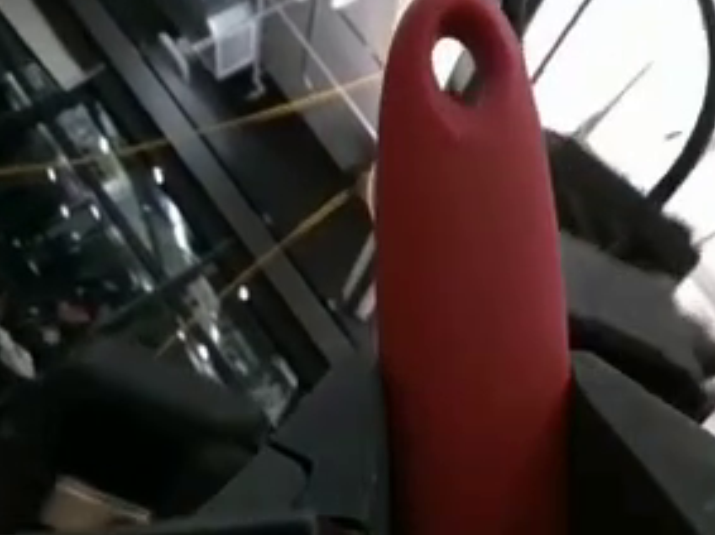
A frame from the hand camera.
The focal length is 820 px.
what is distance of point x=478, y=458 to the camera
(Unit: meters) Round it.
0.10 m

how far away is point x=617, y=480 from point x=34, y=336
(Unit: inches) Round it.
184 in

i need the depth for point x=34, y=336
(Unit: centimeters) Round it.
442 cm

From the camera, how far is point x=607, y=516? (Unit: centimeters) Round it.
9 cm

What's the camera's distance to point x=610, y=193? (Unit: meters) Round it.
0.23 m

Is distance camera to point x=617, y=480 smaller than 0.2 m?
Yes

